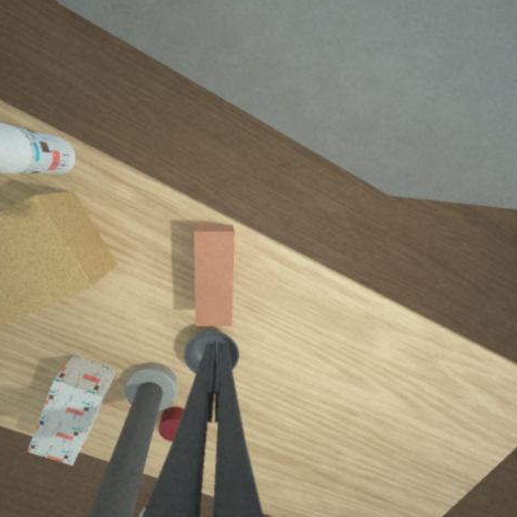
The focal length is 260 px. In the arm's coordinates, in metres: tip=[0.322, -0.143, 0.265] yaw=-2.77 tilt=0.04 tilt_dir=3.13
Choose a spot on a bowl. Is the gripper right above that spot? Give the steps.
Bowl: at (199, 345)
Where the gripper would land: (218, 233)
Error right in the image ~ -0.032 m
Error up in the image ~ -0.200 m
Image right, in the arm's axes = (cos(yaw), sin(yaw)) = (cos(-2.77), sin(-2.77)) = (-0.932, -0.363)
Image up, in the arm's axes = (-sin(yaw), cos(yaw)) = (0.363, -0.932)
Move = error right * image right + error up * image up = -0.032 * (-0.932, -0.363) + (-0.200) * (0.363, -0.932) = (-0.043, 0.198) m
Goal = tip + move = (0.322, -0.143) + (-0.043, 0.198) = (0.279, 0.055) m
Distance to move = sqrt((-0.043)**2 + 0.198**2) = 0.203 m
Lined up (within 0.02 m)? 0.203 >= 0.02, so no
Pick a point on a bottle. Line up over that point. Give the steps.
Bottle: at (4, 148)
Where the gripper would land: (218, 233)
Error right in the image ~ -0.198 m
Error up in the image ~ 0.094 m
Image right, in the arm's axes = (cos(yaw), sin(yaw)) = (cos(-2.77), sin(-2.77)) = (-0.932, -0.363)
Image up, in the arm's axes = (-sin(yaw), cos(yaw)) = (0.363, -0.932)
Move = error right * image right + error up * image up = -0.198 * (-0.932, -0.363) + 0.094 * (0.363, -0.932) = (0.219, -0.016) m
Goal = tip + move = (0.322, -0.143) + (0.219, -0.016) = (0.541, -0.159) m
Distance to move = sqrt(0.219**2 + (-0.016)**2) = 0.220 m
Lined up already (within 0.02 m)? 0.220 >= 0.02, so no
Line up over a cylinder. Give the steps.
Cylinder: at (169, 423)
Where the gripper would land: (218, 233)
Error right in the image ~ -0.085 m
Error up in the image ~ -0.339 m
Image right, in the arm's axes = (cos(yaw), sin(yaw)) = (cos(-2.77), sin(-2.77)) = (-0.932, -0.363)
Image up, in the arm's axes = (-sin(yaw), cos(yaw)) = (0.363, -0.932)
Move = error right * image right + error up * image up = -0.085 * (-0.932, -0.363) + (-0.339) * (0.363, -0.932) = (-0.044, 0.347) m
Goal = tip + move = (0.322, -0.143) + (-0.044, 0.347) = (0.278, 0.204) m
Distance to move = sqrt((-0.044)**2 + 0.347**2) = 0.350 m
Lined up already (within 0.02 m)? 0.350 >= 0.02, so no
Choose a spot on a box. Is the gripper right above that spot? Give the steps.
Box: at (20, 259)
Where the gripper would land: (218, 233)
Error right in the image ~ -0.233 m
Error up in the image ~ -0.024 m
Image right, in the arm's axes = (cos(yaw), sin(yaw)) = (cos(-2.77), sin(-2.77)) = (-0.932, -0.363)
Image up, in the arm's axes = (-sin(yaw), cos(yaw)) = (0.363, -0.932)
Move = error right * image right + error up * image up = -0.233 * (-0.932, -0.363) + (-0.024) * (0.363, -0.932) = (0.208, 0.107) m
Goal = tip + move = (0.322, -0.143) + (0.208, 0.107) = (0.530, -0.036) m
Distance to move = sqrt(0.208**2 + 0.107**2) = 0.234 m
Lined up (within 0.02 m)? 0.234 >= 0.02, so no
